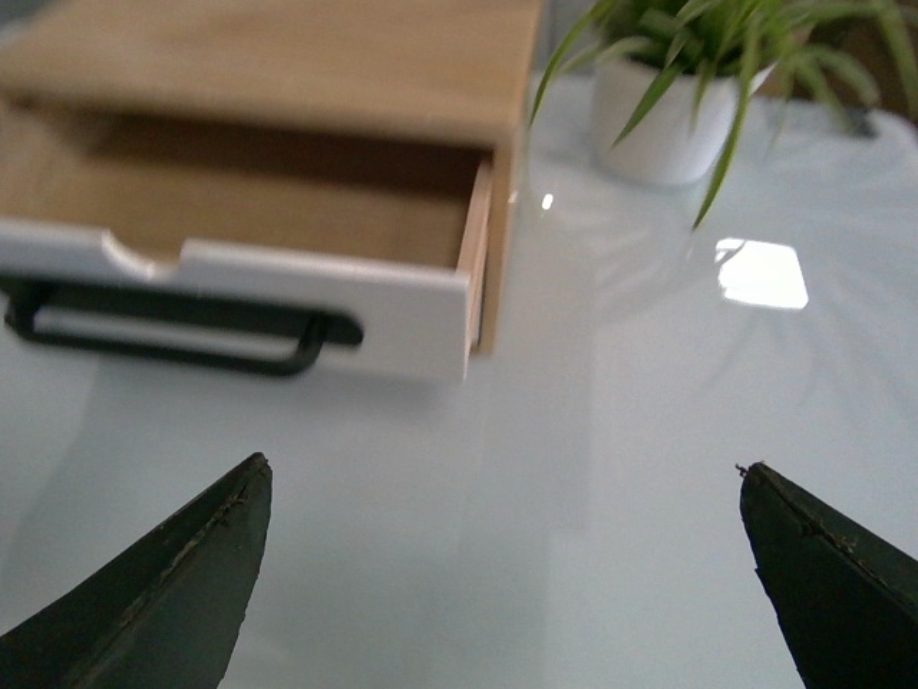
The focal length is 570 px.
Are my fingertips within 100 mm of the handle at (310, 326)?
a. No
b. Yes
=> a
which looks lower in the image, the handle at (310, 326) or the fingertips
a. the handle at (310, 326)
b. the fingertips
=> b
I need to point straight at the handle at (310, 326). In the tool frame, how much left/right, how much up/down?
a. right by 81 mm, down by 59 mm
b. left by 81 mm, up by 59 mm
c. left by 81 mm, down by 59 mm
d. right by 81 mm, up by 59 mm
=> c
